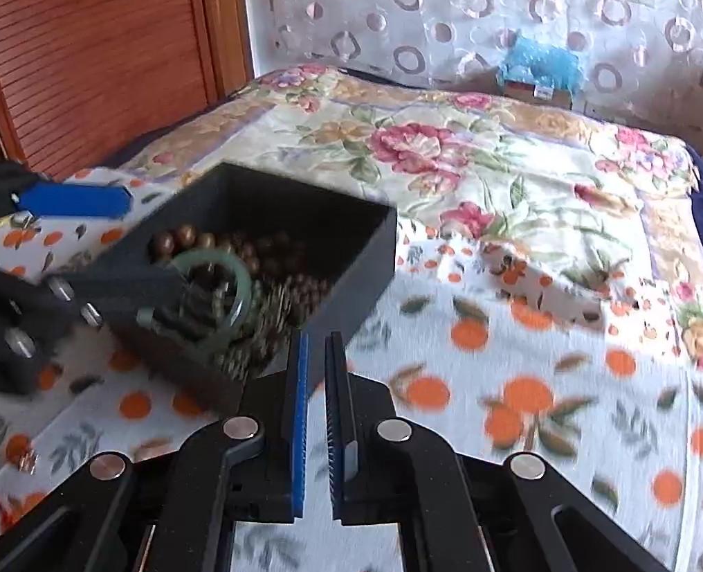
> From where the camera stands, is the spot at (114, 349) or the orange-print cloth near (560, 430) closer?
the orange-print cloth near (560, 430)
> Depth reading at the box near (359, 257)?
194 mm
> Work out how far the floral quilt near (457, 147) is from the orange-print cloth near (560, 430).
910 mm
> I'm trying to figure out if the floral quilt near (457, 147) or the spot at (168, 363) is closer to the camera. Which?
the spot at (168, 363)
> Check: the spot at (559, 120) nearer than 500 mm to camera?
no
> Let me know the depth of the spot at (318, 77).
1253 mm
